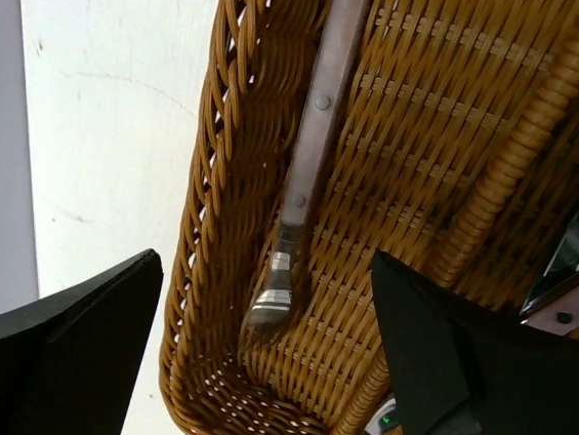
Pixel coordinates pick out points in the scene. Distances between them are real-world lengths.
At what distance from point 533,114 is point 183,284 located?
0.518 ft

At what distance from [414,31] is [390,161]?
0.053m

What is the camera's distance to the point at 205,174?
168mm

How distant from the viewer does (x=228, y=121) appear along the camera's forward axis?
0.501 feet

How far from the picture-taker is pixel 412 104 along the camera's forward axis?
16.8 cm

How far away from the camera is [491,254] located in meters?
0.166

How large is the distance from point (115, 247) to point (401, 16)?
266mm

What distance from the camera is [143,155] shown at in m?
0.268

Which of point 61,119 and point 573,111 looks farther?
point 61,119

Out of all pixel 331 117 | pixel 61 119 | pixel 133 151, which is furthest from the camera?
pixel 61 119

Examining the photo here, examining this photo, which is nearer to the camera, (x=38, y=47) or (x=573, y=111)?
(x=573, y=111)

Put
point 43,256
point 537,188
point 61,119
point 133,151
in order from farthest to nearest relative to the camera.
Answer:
point 43,256 → point 61,119 → point 133,151 → point 537,188

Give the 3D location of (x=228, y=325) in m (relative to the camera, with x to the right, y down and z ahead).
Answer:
(-0.037, 0.065, 0.241)

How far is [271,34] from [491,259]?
0.126 metres

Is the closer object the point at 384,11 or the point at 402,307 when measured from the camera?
the point at 402,307

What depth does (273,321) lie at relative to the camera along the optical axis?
9.04 inches

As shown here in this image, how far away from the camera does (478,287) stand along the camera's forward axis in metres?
0.173

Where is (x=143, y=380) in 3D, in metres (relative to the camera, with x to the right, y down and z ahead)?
(-0.133, 0.148, 0.361)

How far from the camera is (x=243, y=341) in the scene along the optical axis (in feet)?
0.836

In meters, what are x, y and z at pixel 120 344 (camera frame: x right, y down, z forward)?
(-0.049, 0.037, 0.114)

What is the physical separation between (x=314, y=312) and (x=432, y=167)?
10.5 cm

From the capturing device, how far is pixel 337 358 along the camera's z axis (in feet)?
0.747

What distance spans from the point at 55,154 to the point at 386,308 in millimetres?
299
